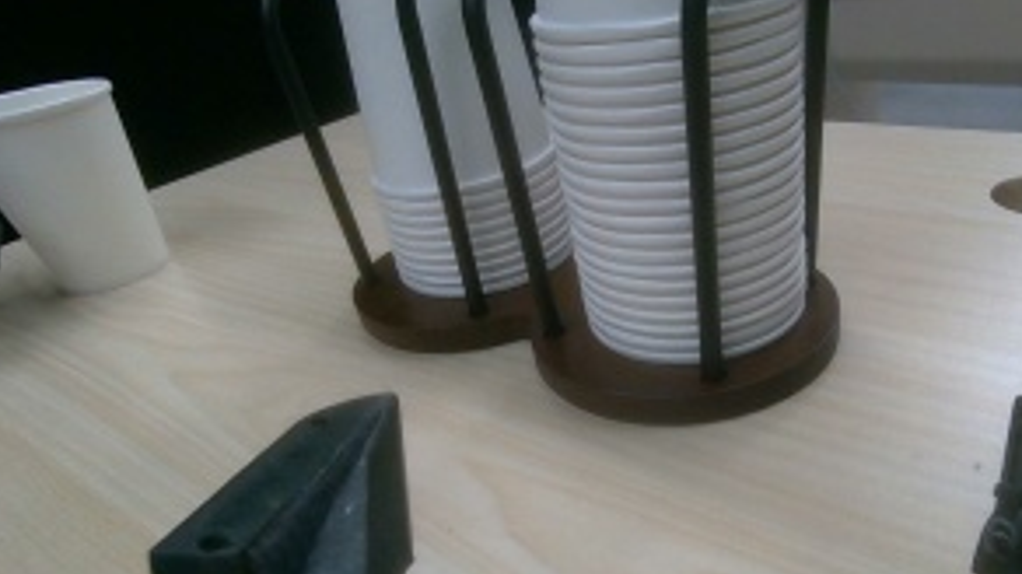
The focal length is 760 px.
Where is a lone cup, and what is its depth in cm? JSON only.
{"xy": [54, 180], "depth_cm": 35.0}
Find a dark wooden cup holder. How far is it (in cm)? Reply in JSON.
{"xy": [684, 372], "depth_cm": 23.5}
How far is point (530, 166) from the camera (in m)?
0.282
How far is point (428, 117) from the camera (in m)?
0.244
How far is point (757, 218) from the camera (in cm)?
21.8
